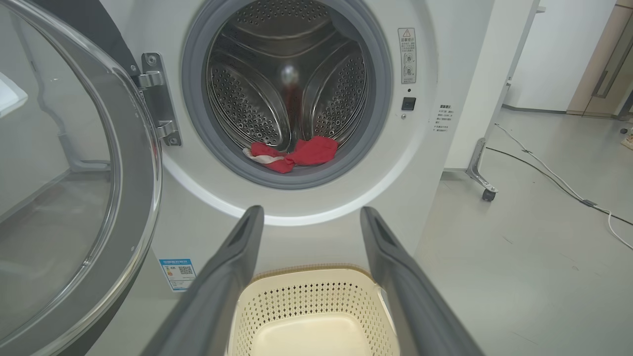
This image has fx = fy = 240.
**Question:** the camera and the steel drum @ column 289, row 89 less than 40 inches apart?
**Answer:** Yes

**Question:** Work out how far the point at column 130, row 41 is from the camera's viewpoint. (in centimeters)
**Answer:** 30.5

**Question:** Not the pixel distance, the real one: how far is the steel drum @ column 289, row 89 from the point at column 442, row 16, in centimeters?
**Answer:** 40.2

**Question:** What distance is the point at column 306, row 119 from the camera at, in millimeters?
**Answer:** 667

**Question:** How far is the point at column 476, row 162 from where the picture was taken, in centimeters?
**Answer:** 108.8

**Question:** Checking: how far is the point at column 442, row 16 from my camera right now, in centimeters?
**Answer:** 32.0

